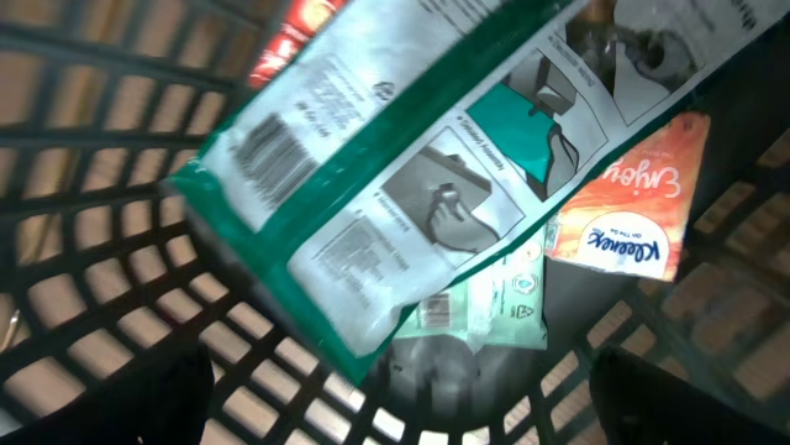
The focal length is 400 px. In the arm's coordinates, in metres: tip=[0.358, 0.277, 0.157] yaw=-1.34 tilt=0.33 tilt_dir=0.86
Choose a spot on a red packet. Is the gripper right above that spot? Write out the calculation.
Red packet: pixel (615, 233)
Where the gripper would land: (434, 264)
Offset right in the image ≈ 0.077 m
Offset up in the image ≈ 0.015 m
Image right, in the arm's axes = (cos(yaw), sin(yaw)) = (cos(-1.34), sin(-1.34)) = (0.229, -0.973)
Image up, in the arm's axes = (-sin(yaw), cos(yaw)) = (0.973, 0.229)
Move = offset right * image right + offset up * image up = 0.077 * (0.229, -0.973) + 0.015 * (0.973, 0.229) = (0.032, -0.071) m
Goal = tip + move = (0.358, 0.277) + (0.032, -0.071) = (0.390, 0.206) m
Length of the move = sqrt(0.032^2 + (-0.071)^2) = 0.078 m
Lined up (within 0.02 m)? 0.078 >= 0.02, so no
